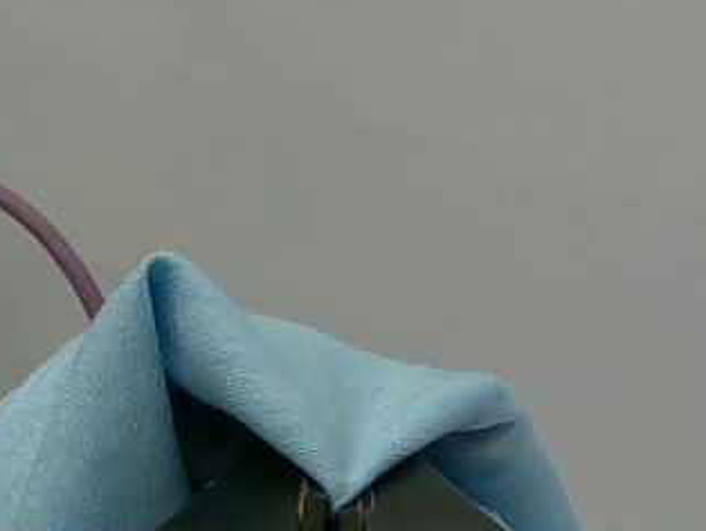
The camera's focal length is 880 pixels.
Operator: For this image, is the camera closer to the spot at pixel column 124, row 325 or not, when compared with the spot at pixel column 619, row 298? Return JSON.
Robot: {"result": true}
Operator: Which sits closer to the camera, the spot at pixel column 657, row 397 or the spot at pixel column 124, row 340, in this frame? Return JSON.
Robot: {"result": "spot at pixel column 124, row 340"}
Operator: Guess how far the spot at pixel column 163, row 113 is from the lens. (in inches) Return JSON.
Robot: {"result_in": 22.5}
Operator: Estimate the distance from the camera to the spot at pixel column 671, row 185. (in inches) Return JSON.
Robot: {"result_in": 22.7}
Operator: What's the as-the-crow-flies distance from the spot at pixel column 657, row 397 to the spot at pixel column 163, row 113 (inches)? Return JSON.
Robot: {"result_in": 15.9}
